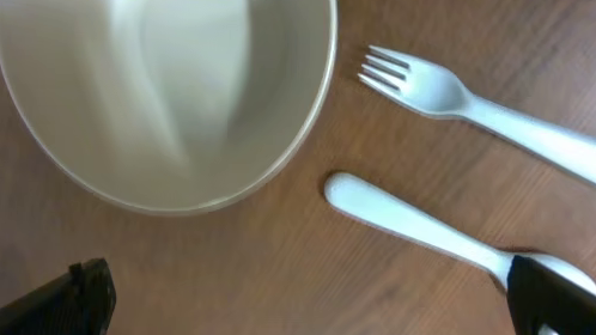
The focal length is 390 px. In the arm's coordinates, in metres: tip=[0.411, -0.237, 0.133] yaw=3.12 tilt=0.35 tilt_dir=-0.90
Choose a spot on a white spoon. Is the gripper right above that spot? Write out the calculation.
White spoon: at (356, 198)
Going straight down, the gripper lands at: (354, 161)
Error right in the image ≈ 0.002 m
Error up in the image ≈ -0.021 m
Image right, in the arm's axes = (cos(yaw), sin(yaw)) = (cos(3.12), sin(3.12)) = (-1.000, 0.022)
Image up, in the arm's axes = (-sin(yaw), cos(yaw)) = (-0.022, -1.000)
Move = error right × image right + error up × image up = 0.002 × (-1.000, 0.022) + (-0.021) × (-0.022, -1.000) = (-0.002, 0.021) m
New position = tip + move = (0.411, -0.237) + (-0.002, 0.021) = (0.409, -0.216) m
Length of the move = √((-0.002)² + 0.021²) = 0.021 m
Lined up (within 0.02 m)? 0.021 ≥ 0.02, so no
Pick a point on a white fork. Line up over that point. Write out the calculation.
White fork: at (412, 80)
Going straight down, the gripper lands at: (354, 161)
Error right in the image ≈ 0.030 m
Error up in the image ≈ 0.047 m
Image right, in the arm's axes = (cos(yaw), sin(yaw)) = (cos(3.12), sin(3.12)) = (-1.000, 0.022)
Image up, in the arm's axes = (-sin(yaw), cos(yaw)) = (-0.022, -1.000)
Move = error right × image right + error up × image up = 0.030 × (-1.000, 0.022) + 0.047 × (-0.022, -1.000) = (-0.031, -0.046) m
New position = tip + move = (0.411, -0.237) + (-0.031, -0.046) = (0.380, -0.283) m
Length of the move = √((-0.031)² + (-0.046)²) = 0.055 m
Already lined up (within 0.02 m)? 0.055 ≥ 0.02, so no
